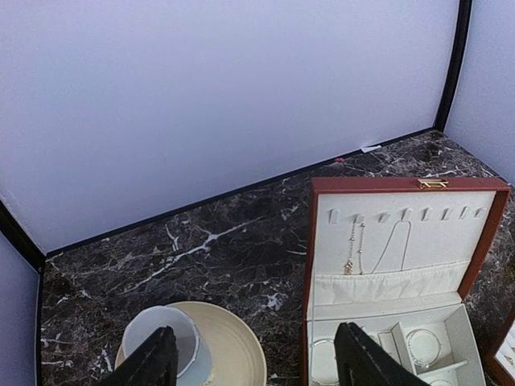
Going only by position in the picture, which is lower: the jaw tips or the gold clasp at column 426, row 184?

the jaw tips

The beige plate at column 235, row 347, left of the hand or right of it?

left

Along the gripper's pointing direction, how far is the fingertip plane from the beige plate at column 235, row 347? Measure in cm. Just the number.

15.3

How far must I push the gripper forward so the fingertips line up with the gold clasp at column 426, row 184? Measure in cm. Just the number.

14.5

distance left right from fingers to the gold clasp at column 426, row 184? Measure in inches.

6.4 to the right

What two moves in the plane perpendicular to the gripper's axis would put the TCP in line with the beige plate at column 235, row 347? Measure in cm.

2.3 to the left, then 23.1 down

